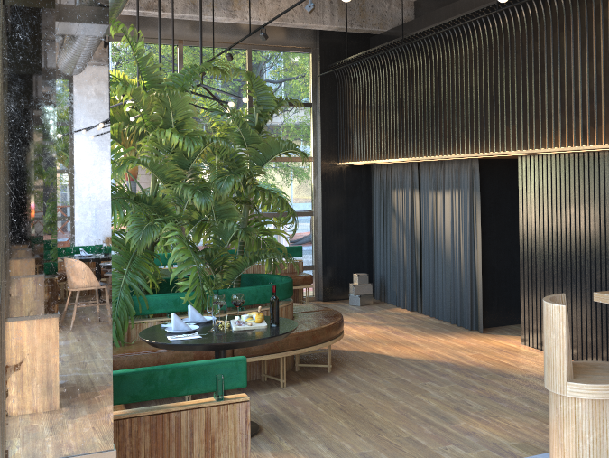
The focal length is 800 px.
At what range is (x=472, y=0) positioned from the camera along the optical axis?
30.1 feet

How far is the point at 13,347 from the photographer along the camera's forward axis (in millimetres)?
3184

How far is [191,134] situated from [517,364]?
374 cm

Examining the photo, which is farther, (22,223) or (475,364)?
(475,364)

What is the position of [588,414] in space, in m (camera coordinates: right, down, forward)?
(1.49, 0.98, 4.11)

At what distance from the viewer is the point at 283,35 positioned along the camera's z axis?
11847mm

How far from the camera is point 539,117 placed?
718 cm

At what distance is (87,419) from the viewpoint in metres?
3.28

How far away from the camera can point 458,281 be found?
9.60 m

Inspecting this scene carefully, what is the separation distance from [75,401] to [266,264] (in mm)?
5755

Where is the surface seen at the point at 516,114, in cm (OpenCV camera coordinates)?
(202, -110, 745)

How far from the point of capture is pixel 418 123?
31.3 ft

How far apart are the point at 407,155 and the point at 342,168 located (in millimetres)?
2345

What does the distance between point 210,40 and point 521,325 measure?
6040mm

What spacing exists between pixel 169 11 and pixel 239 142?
3180 millimetres

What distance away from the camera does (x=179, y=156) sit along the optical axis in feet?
25.5

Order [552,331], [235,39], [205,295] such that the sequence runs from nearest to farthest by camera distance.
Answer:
1. [552,331]
2. [205,295]
3. [235,39]

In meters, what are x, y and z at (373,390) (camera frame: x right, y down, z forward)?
(0.59, 1.38, 6.95)

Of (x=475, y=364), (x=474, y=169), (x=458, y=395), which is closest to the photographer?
(x=458, y=395)

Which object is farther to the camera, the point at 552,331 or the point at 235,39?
the point at 235,39

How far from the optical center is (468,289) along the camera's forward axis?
933 centimetres

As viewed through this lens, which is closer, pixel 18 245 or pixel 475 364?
pixel 18 245

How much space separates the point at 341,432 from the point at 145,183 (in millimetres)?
6430
